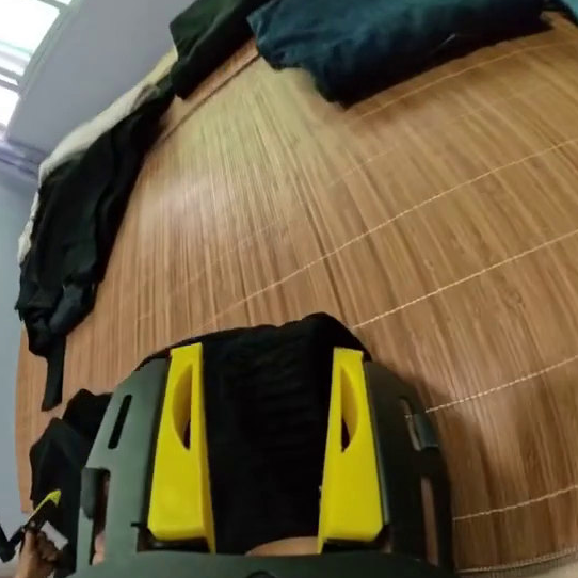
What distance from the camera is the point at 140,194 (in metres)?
0.670

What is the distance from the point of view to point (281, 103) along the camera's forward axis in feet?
1.476

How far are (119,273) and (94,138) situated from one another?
47.5cm

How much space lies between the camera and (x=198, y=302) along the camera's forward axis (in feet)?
1.293

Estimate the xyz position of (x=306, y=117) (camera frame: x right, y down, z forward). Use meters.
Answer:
(0.027, -0.245, 0.399)

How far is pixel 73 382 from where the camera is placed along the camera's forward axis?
0.618m

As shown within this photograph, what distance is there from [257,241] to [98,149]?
655mm

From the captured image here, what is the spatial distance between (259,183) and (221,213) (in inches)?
2.86

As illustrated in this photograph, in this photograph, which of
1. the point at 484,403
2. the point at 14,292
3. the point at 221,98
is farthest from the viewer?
the point at 14,292

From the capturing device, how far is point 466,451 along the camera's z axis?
0.163m

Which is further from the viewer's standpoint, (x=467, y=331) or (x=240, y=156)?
(x=240, y=156)

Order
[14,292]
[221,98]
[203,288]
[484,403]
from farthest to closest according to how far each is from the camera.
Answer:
[14,292] → [221,98] → [203,288] → [484,403]

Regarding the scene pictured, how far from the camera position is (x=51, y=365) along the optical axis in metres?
0.748

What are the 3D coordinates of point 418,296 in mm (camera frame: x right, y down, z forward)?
(104, 3, 229)

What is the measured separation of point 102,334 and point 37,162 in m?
2.329

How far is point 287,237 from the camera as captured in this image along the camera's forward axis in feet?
1.111

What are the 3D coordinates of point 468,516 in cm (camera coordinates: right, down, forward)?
(12.9, 14.4, 14.0)

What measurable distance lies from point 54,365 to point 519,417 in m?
1.062

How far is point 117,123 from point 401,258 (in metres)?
0.826

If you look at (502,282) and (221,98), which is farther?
(221,98)

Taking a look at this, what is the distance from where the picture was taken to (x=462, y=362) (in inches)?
7.49

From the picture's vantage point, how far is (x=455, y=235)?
0.228 metres

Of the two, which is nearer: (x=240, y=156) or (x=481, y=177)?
(x=481, y=177)
